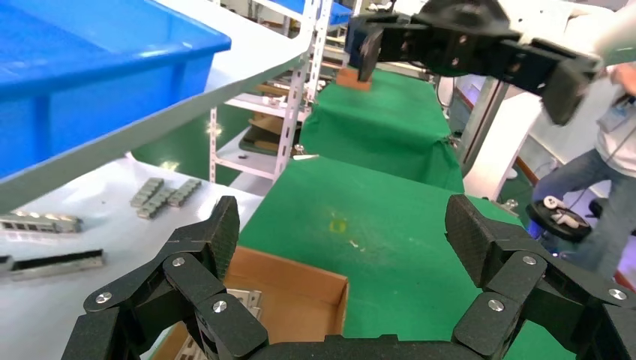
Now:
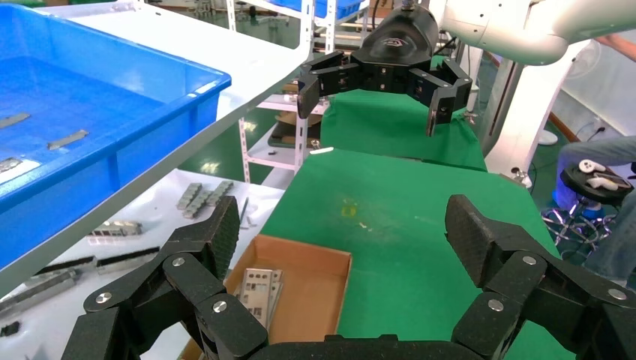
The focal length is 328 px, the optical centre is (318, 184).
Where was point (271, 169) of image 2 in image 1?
[239, 174]
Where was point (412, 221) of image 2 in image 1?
[407, 244]
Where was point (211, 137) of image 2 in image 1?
[193, 114]
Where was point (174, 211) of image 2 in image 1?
[126, 208]
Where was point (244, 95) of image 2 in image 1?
[238, 72]
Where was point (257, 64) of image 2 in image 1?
[251, 45]
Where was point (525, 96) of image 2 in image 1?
[501, 128]
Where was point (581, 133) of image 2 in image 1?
[539, 171]
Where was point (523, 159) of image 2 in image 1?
[493, 190]
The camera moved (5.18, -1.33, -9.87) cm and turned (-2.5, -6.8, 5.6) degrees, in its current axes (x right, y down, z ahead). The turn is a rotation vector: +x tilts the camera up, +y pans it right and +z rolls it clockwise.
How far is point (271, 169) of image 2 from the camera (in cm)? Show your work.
Same point in image 1: (239, 174)
Lens distortion: small
Without the rotation = (239, 174) rotated by (2.5, 6.8, -5.6) degrees = (278, 166)
Disparity in x = 278 − 271 = 7 px, too small to triangulate
Depth ≈ 217.2 cm
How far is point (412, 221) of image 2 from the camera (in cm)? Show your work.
Same point in image 1: (407, 244)
Lens distortion: small
Without the rotation = (407, 244) rotated by (2.5, 6.8, -5.6) degrees = (455, 220)
Disparity in x = 455 − 412 = 43 px
Pixels from centre = 455 − 318 = 137 px
Depth = (focal length × move right − pixels from centre × move ahead) / disparity = (328 × 5.18 − 137 × (-9.87)) / 43 = (1699.04 − (-1352.19)) / 43 = 3051.23 / 43 = 71.0 cm
